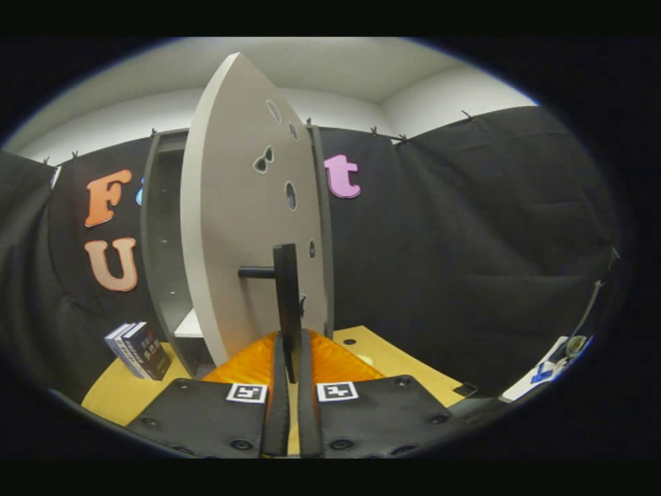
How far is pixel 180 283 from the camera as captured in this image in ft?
1.808

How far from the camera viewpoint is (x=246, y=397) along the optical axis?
2.29 inches

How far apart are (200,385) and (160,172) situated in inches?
25.82

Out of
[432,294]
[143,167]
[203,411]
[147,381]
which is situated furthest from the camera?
[432,294]

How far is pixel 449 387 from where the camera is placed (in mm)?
541

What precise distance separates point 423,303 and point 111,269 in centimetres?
167.7

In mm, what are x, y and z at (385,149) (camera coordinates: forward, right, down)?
(1290, 372, -718)

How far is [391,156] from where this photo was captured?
51.45 inches

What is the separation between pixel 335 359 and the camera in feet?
0.322

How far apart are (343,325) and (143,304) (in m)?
1.049

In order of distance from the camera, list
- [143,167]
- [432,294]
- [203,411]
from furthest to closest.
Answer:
[432,294]
[143,167]
[203,411]

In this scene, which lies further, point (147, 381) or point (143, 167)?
point (143, 167)

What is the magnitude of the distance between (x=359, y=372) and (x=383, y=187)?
1334 millimetres

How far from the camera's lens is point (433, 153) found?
112.2cm

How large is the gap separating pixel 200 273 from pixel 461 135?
135.0 centimetres

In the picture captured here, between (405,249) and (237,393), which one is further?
(405,249)

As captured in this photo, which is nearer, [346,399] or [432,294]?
[346,399]

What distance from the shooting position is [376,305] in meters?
1.257

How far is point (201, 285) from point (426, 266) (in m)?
1.289

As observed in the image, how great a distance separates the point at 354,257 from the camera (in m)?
1.215

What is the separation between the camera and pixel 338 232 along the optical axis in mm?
1187

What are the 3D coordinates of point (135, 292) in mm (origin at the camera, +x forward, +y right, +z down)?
(727, -882, 229)

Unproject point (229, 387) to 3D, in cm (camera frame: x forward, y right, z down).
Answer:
(6.2, -3.5, 6.0)
